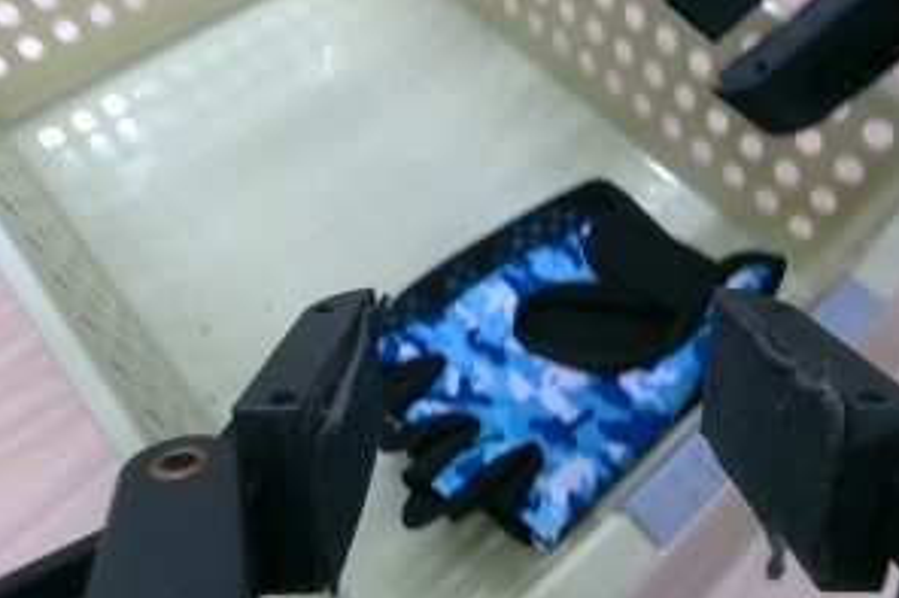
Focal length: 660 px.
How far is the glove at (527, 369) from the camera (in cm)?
20.5
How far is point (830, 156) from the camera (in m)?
0.211
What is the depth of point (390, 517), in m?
0.201
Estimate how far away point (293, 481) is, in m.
0.069
